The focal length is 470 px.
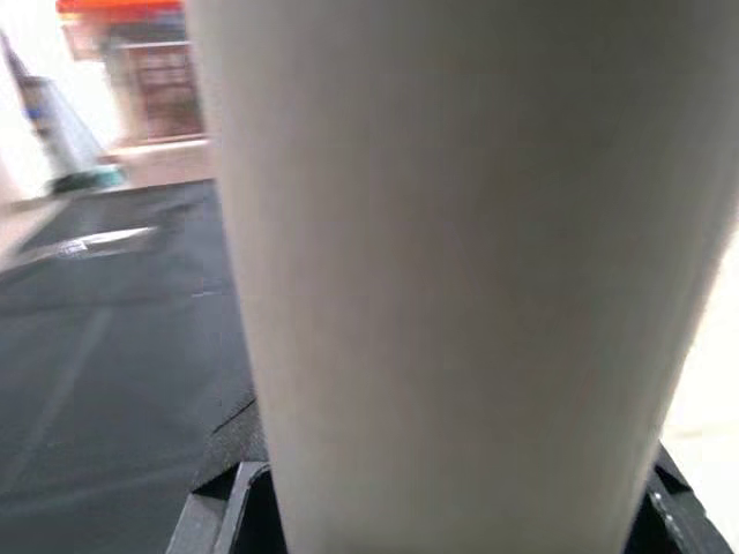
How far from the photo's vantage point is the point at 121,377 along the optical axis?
31.0 cm

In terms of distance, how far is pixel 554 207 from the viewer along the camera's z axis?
1.60 inches

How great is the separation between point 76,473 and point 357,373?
0.267 m

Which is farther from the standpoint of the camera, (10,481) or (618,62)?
(10,481)

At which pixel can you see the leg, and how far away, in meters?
[463,266], 0.043 meters

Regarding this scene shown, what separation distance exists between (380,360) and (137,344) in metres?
0.344

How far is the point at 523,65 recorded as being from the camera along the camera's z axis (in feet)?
0.118

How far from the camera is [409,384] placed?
0.050 m

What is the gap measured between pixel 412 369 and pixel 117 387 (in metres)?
0.313

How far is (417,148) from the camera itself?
0.040 m

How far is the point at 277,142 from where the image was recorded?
0.043m

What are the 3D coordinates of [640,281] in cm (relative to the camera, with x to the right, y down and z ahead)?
(2.6, 0.1, 4.5)

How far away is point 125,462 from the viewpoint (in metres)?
0.248

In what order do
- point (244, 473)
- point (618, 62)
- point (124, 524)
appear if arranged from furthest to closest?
1. point (124, 524)
2. point (244, 473)
3. point (618, 62)

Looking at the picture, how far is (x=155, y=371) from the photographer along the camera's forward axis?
312mm

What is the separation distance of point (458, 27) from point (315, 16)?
0.012 m

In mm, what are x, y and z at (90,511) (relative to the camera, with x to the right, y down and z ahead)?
(-137, 116, 225)

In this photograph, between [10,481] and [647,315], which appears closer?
[647,315]
